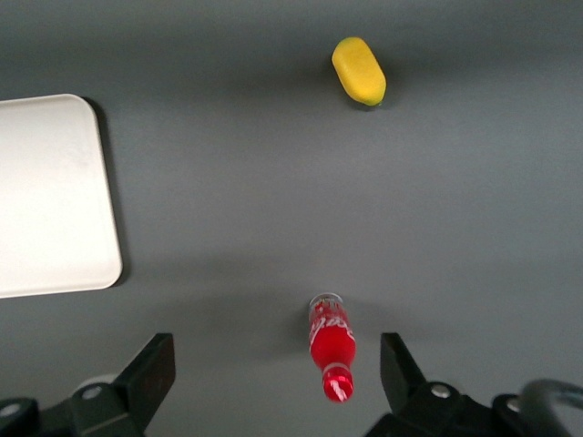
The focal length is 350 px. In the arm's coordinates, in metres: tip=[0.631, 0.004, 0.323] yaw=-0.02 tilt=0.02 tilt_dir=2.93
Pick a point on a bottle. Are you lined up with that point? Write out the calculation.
Bottle: pixel (332, 345)
Going straight down, the gripper lands at: (293, 227)
Offset right in the image ~ 0.042 m
Offset up in the image ~ -0.103 m
Image right, in the arm's axes = (cos(yaw), sin(yaw)) = (cos(-0.02), sin(-0.02)) = (1.000, -0.020)
Image up, in the arm's axes = (-sin(yaw), cos(yaw)) = (0.020, 1.000)
Move = offset right * image right + offset up * image up = 0.042 * (1.000, -0.020) + (-0.103) * (0.020, 1.000) = (0.040, -0.104) m
Target = tip + move = (0.631, 0.004) + (0.040, -0.104) = (0.671, -0.100) m
Distance to move = sqrt(0.040**2 + (-0.104)**2) = 0.111 m
Lined up (within 0.02 m)? 0.111 >= 0.02, so no
